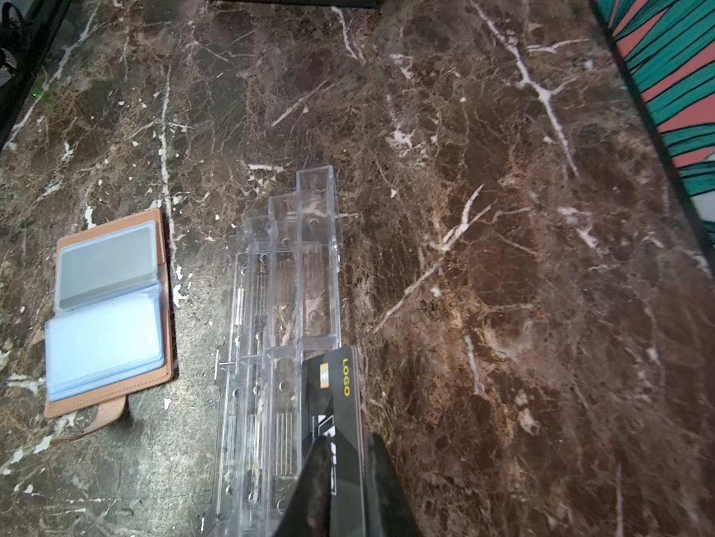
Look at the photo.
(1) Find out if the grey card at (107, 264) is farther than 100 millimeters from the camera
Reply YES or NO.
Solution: YES
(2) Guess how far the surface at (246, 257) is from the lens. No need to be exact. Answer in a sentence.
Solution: The depth is 277 millimeters.
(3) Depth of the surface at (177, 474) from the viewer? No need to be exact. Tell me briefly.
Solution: Somewhere near 214 millimeters.
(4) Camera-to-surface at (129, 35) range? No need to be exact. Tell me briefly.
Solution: Roughly 402 millimeters from the viewpoint.
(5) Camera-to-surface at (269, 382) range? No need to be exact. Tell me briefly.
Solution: Estimated at 236 millimeters.
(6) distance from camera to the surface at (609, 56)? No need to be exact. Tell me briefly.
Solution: Depth: 352 millimeters.
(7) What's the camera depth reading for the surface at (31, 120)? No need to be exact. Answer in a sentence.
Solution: I'd say 350 millimeters.
